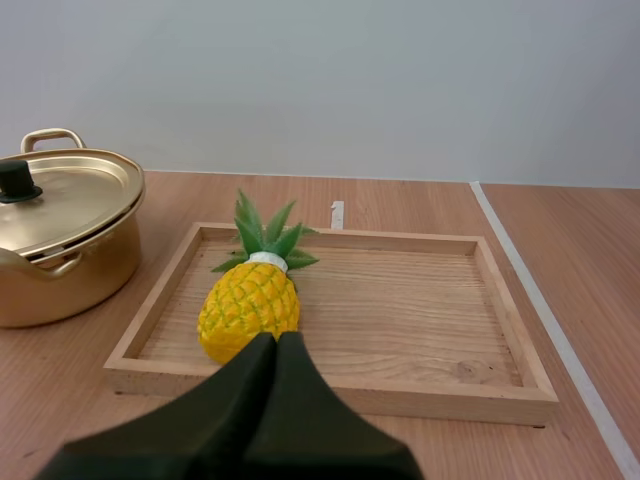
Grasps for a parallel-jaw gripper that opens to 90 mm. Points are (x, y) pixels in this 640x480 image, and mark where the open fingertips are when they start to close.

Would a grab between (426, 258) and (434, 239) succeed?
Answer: Yes

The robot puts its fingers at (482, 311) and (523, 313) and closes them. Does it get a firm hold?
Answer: Yes

